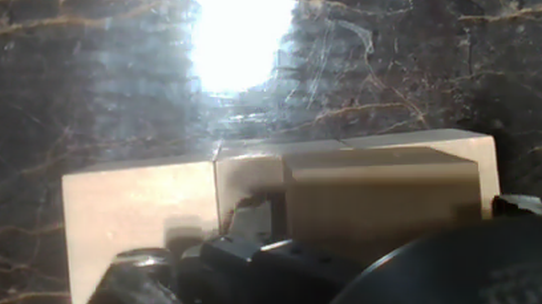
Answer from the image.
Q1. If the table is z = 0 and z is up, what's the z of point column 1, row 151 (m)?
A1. 0.000 m

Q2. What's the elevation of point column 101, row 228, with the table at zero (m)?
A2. 0.059 m

